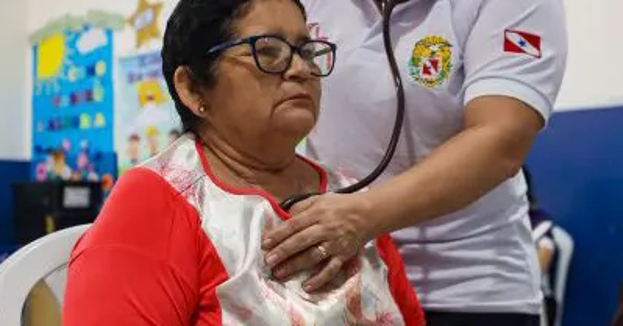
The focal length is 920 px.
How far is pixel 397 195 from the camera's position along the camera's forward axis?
1.13m

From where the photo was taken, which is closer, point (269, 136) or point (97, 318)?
point (97, 318)

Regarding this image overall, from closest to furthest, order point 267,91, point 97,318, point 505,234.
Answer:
point 97,318 < point 267,91 < point 505,234

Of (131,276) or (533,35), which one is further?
(533,35)

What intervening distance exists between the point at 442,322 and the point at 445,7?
0.47m

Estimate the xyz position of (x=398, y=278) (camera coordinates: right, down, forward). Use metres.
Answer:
(0.12, 0.16, 1.25)

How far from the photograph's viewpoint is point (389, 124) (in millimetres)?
1353

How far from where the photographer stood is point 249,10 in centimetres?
119

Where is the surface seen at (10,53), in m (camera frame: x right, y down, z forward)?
(-1.88, -0.68, 5.74)

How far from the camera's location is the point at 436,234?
4.47ft

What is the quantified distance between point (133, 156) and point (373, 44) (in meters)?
3.91

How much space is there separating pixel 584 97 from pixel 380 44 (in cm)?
235

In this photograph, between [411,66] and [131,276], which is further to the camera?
[411,66]

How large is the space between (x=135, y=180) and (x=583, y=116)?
2714 mm

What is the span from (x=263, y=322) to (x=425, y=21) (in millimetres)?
553

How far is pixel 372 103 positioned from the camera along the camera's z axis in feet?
4.44

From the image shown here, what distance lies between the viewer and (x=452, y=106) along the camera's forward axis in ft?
4.42

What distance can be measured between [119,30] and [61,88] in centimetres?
59

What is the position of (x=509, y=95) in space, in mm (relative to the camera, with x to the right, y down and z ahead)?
(274, -93, 1255)

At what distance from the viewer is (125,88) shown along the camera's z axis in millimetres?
5207

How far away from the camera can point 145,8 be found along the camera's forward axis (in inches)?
203

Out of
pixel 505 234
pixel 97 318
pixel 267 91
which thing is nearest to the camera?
pixel 97 318

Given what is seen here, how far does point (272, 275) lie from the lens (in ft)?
3.55
